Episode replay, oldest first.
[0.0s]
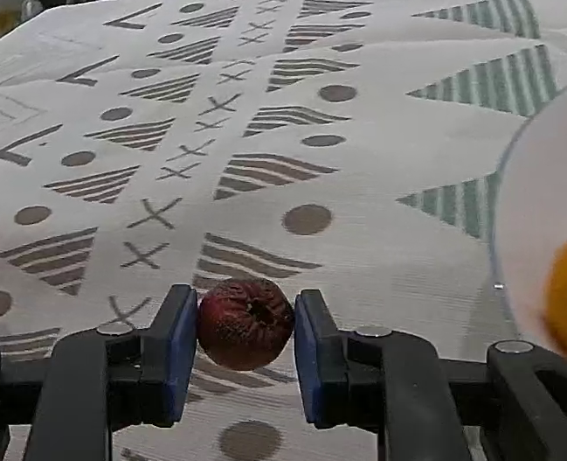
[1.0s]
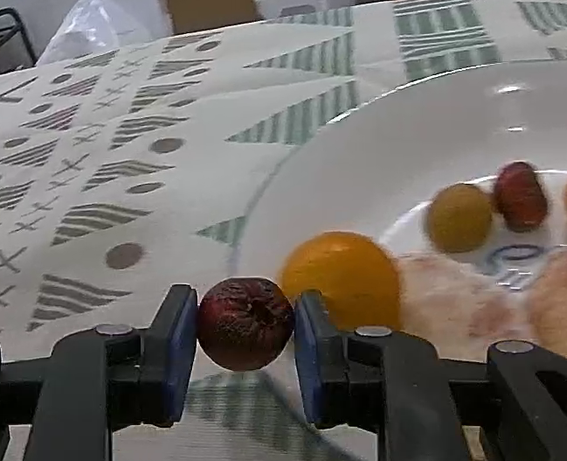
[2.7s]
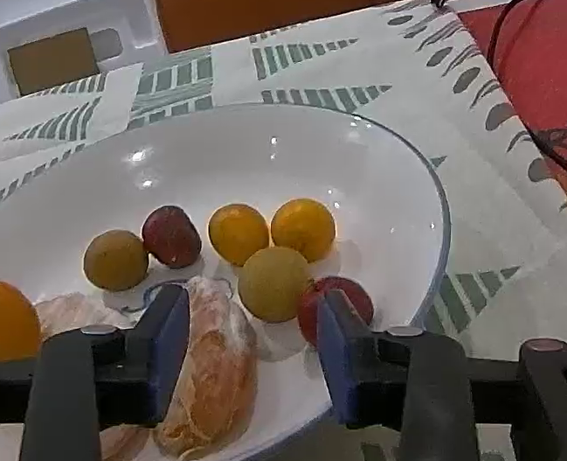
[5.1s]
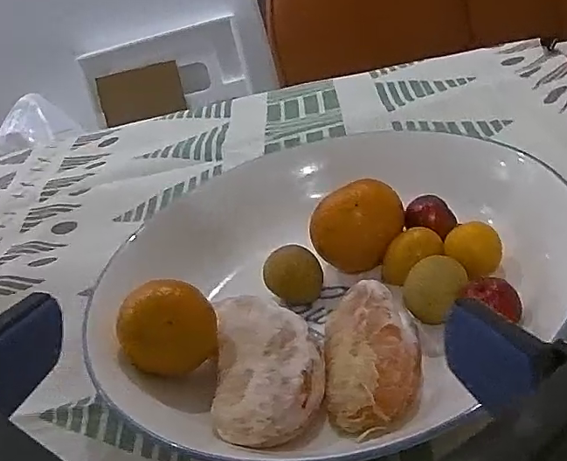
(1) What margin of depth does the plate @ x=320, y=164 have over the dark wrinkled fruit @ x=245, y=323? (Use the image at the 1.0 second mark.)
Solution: Around 13.3 cm.
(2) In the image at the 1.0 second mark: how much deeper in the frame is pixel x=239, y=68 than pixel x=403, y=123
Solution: Around 14.4 cm.
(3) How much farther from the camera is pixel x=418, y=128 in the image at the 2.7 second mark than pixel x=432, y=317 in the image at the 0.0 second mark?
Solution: 11.2 cm.
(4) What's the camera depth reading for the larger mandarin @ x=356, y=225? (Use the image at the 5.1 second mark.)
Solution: Around 28.3 cm.
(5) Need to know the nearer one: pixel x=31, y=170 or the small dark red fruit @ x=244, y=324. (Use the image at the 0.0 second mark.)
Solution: The small dark red fruit @ x=244, y=324.
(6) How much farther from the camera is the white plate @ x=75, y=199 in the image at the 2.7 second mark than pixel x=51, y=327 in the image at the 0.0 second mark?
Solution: 5.7 cm.
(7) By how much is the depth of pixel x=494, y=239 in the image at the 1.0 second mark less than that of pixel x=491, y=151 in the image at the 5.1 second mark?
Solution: 5.0 cm.
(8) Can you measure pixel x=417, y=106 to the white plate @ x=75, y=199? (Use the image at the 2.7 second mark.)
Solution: Around 18.0 cm.
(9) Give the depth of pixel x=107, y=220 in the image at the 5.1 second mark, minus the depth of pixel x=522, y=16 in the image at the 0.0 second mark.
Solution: 7.0 cm.
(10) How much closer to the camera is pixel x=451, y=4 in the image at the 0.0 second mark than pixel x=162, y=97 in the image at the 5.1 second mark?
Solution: 136.8 cm.
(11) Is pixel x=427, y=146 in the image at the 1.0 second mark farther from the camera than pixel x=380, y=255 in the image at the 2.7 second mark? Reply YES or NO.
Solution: YES.
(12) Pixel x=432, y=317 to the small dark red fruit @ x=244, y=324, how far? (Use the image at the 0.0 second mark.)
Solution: Around 10.0 cm.
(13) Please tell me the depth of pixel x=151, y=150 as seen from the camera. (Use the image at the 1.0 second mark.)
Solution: Around 36.1 cm.
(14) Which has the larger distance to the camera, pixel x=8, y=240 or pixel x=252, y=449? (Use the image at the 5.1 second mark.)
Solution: Pixel x=8, y=240.
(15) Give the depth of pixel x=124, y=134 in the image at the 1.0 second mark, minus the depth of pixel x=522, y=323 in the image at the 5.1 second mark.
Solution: 15.9 cm.
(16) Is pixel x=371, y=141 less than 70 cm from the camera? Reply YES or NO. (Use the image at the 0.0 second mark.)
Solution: YES.
